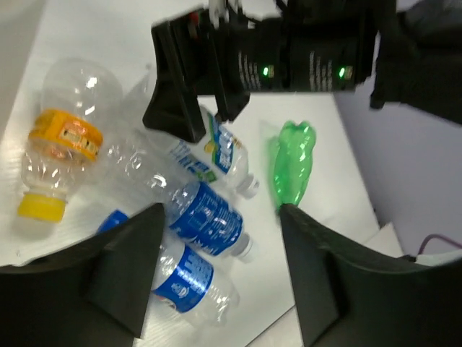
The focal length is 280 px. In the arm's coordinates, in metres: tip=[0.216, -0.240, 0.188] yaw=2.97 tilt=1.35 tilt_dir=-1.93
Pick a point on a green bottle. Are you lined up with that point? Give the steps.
Green bottle: pixel (291, 150)
Where the gripper would land if it went straight down: (112, 249)
Error right in the image: about 0.242 m
Error up in the image: about 0.174 m
Image right, in the arm's axes = (cos(yaw), sin(yaw)) = (cos(2.97), sin(2.97)) = (-0.985, 0.171)
Image up, in the arm's axes = (-sin(yaw), cos(yaw)) = (-0.171, -0.985)
Move = error right * image right + error up * image up = 0.242 * (-0.985, 0.171) + 0.174 * (-0.171, -0.985) = (-0.268, -0.130) m
New position = tip + move = (0.216, -0.240) + (-0.268, -0.130) = (-0.052, -0.370) m
Length of the move = sqrt((-0.268)^2 + (-0.130)^2) = 0.298 m
Lined up (within 0.02 m)? 0.298 >= 0.02, so no
